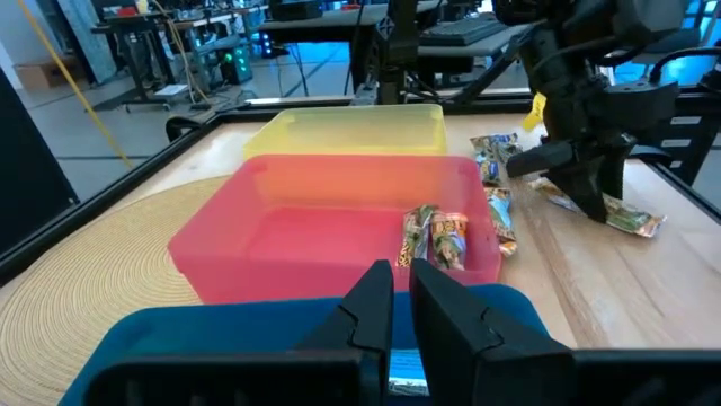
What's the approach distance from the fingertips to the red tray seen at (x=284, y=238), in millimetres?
260 mm along the approach axis.
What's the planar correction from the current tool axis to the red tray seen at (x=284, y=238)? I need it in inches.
Move the gripper 3.8 in to the left and 4.3 in down.
